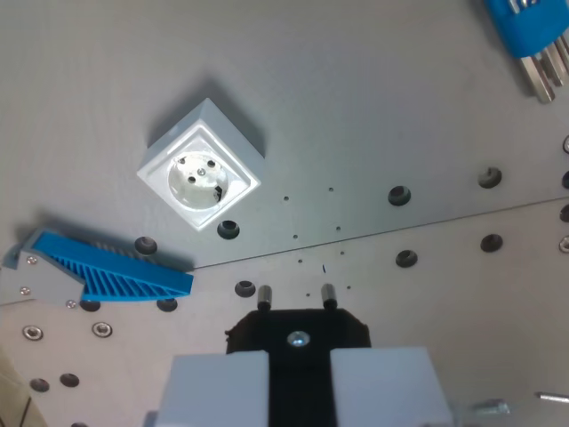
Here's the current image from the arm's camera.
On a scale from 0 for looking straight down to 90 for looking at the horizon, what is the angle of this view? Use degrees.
29
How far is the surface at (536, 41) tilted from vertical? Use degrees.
82
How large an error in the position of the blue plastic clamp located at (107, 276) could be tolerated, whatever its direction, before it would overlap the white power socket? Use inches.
2.7
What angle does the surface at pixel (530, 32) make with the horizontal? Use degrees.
11
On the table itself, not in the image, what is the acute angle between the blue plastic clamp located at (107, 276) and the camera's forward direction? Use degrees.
67
